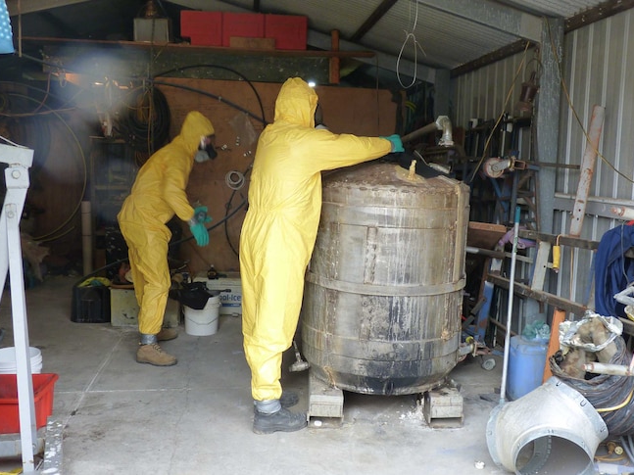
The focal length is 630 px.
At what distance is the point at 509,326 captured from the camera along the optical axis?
389cm

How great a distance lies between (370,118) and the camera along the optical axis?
7.06 metres

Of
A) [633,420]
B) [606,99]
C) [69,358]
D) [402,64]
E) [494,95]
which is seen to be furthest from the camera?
[402,64]

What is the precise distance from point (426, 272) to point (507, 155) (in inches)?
88.1

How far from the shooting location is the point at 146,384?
4440mm

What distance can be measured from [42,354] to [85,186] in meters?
3.82

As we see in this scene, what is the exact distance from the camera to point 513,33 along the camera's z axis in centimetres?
456

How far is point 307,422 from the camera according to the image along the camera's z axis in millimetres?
3782

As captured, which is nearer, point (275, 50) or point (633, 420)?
point (633, 420)

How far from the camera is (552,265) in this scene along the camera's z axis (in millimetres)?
4245

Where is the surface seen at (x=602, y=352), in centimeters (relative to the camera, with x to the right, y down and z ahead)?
(140, 56, 304)

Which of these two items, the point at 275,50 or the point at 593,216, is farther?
the point at 275,50

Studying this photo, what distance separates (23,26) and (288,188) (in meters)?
5.92

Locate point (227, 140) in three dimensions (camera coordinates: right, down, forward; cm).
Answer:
(-97, -106, 696)

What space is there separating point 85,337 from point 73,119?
12.1ft

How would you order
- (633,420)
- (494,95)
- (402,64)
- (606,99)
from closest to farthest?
1. (633,420)
2. (606,99)
3. (494,95)
4. (402,64)

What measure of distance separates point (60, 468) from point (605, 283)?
2952 mm

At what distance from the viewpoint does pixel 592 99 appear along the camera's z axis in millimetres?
4209

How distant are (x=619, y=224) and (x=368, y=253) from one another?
60.5 inches

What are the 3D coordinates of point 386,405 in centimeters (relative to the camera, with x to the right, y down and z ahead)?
(45, 110, 410)

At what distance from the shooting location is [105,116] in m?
6.83

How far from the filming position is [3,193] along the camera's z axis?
8.29m

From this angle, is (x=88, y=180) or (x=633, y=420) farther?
(x=88, y=180)
